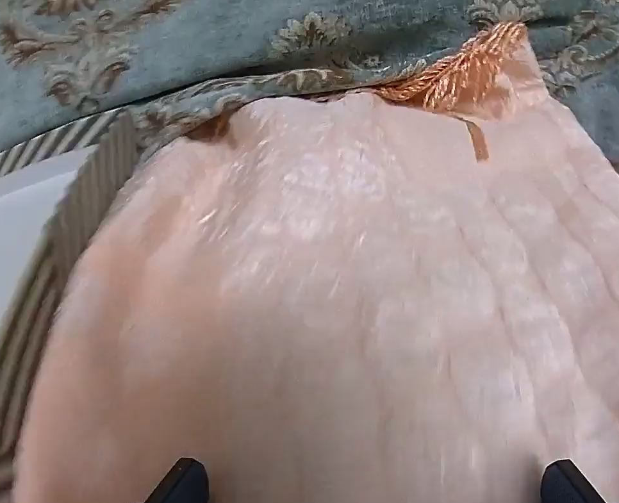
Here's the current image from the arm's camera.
Depth reading at the surface at (470, 49)?
237mm.
Where along the depth axis is the surface at (605, 346), counting from the camera?
116mm.
distance the surface at (377, 391) and the surface at (379, 131)
Approximately 150mm.
Give me the range from the camera to the surface at (163, 363).
Around 138mm.
With the surface at (377, 391) as zero, what's the depth of the surface at (379, 131)?
96mm more distance.
What is the distance between the surface at (152, 459) and the surface at (605, 346), measured point to point?
About 170mm, straight-line.
